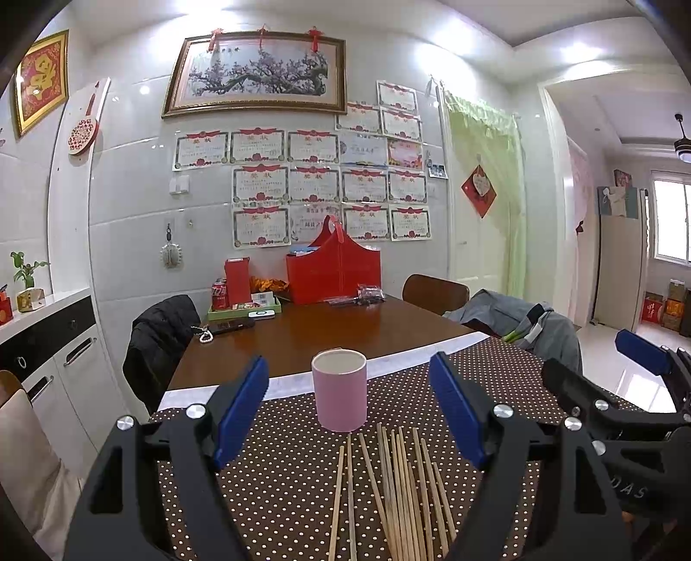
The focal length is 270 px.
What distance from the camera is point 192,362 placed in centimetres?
56.3

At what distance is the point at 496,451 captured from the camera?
0.189 ft

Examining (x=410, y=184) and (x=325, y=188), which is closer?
(x=325, y=188)

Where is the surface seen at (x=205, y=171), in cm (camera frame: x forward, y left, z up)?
(101.3, 65.5, 54.2)

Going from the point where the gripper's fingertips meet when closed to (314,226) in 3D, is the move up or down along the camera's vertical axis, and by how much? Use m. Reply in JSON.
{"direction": "up", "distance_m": 0.335}

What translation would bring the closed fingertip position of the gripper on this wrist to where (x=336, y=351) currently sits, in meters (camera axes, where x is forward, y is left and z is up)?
(0.277, 0.018, -0.063)

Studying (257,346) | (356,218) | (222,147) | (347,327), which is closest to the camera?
(257,346)

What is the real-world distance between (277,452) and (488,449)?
336 millimetres

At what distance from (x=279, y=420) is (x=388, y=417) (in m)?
0.176

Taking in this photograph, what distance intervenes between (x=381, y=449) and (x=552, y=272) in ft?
6.922

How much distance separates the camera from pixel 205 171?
3.325 ft

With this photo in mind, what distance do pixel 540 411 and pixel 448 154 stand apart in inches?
62.37

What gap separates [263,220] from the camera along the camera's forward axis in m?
1.161

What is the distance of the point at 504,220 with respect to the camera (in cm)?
183.4

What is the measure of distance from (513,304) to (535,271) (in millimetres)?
1548

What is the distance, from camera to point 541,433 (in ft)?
0.201

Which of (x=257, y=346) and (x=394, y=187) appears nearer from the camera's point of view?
(x=257, y=346)

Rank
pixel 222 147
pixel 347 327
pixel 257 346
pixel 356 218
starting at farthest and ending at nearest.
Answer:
1. pixel 356 218
2. pixel 222 147
3. pixel 347 327
4. pixel 257 346

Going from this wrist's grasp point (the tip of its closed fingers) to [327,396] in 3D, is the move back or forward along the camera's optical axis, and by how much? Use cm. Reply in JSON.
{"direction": "forward", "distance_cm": 22.2}

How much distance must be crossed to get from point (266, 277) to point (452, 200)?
120.1 cm

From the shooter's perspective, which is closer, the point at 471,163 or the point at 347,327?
the point at 347,327

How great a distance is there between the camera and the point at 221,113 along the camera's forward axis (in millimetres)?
972

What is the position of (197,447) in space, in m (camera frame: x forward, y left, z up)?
(0.058, 0.043, -0.046)

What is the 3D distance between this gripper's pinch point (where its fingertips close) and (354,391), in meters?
0.244

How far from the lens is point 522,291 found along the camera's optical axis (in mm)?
1953

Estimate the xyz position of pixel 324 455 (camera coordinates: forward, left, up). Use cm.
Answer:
(31.0, 3.1, -22.7)

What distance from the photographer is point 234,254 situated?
1.141 metres
